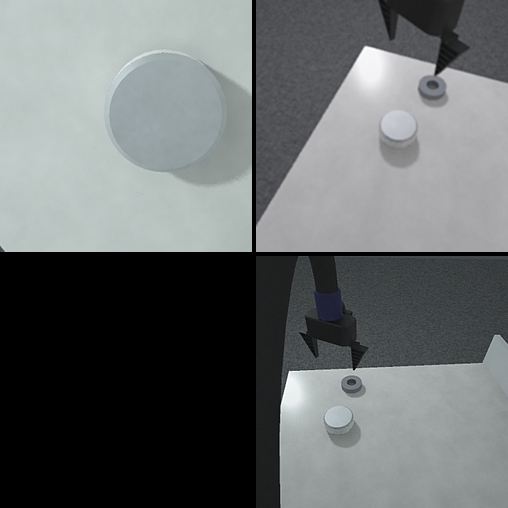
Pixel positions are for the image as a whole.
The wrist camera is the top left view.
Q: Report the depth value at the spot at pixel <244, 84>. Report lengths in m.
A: 0.298 meters
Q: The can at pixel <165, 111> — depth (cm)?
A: 27.2 centimeters
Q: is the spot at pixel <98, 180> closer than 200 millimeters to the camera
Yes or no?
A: no
